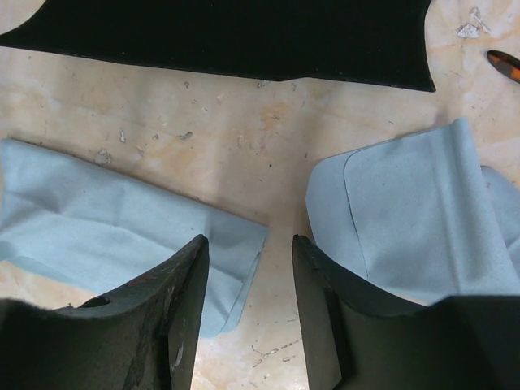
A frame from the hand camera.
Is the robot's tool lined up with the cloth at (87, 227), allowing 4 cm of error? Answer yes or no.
no
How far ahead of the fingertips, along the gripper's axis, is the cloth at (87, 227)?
Approx. 0.5 in.
